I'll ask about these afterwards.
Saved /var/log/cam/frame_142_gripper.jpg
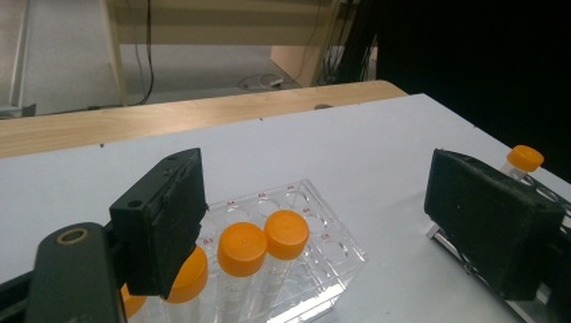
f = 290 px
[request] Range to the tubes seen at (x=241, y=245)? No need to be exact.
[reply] 0.12m
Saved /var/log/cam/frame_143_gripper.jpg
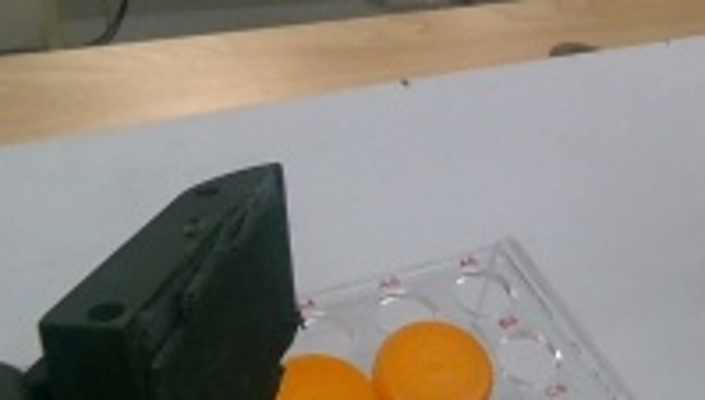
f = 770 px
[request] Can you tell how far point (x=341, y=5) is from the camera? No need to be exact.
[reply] 1.92m
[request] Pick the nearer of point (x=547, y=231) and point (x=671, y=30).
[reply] Point (x=547, y=231)
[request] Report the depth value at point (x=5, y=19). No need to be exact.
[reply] 1.78m
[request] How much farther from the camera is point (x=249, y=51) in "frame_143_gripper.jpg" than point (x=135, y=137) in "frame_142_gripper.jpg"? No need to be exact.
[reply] 0.10m
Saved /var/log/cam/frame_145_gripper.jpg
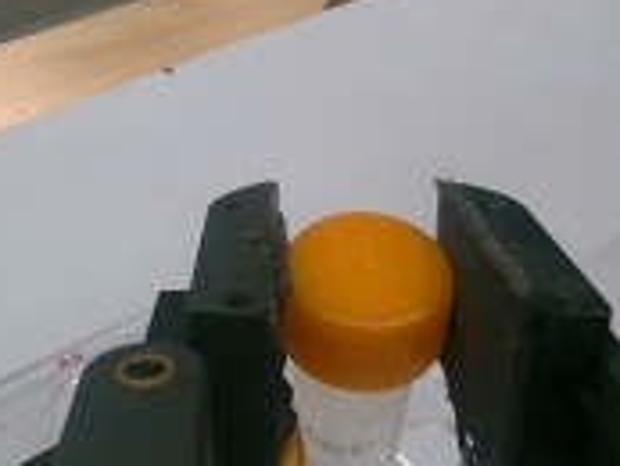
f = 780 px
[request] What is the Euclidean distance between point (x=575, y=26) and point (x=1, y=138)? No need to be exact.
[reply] 0.30m
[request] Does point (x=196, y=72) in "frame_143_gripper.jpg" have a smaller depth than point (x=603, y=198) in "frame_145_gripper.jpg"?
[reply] No
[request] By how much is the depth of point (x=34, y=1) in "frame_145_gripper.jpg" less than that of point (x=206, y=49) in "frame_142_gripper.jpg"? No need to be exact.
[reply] 0.50m
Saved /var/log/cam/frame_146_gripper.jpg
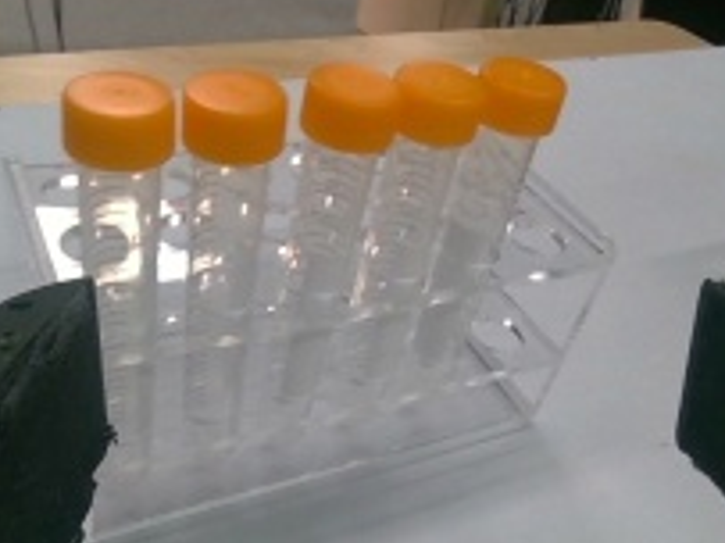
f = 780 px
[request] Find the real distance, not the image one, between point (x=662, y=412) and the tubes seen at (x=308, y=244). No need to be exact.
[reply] 0.17m
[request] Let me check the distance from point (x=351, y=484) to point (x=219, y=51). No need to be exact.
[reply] 0.37m
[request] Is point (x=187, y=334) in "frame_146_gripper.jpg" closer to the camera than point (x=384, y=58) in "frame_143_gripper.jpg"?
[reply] Yes
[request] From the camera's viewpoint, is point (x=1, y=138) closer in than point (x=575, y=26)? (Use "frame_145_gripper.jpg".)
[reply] Yes
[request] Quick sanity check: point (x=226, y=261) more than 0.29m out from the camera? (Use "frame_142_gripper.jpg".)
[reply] No
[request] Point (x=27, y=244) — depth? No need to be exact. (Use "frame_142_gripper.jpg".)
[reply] 0.22m
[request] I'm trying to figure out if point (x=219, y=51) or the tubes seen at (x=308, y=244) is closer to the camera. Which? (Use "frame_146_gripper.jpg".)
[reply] The tubes seen at (x=308, y=244)
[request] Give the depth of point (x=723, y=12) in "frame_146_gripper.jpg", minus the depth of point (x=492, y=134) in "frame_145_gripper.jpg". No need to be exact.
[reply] 1.06m
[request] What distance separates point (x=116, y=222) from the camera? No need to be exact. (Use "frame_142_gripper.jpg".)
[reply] 0.06m
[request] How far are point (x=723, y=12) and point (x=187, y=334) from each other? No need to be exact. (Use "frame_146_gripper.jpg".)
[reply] 1.48m
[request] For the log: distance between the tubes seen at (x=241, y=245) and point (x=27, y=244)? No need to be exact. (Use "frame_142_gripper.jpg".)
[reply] 0.21m
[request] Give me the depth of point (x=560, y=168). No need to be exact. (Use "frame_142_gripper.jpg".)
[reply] 0.90m
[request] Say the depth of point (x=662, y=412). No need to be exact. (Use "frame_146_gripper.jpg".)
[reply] 0.28m
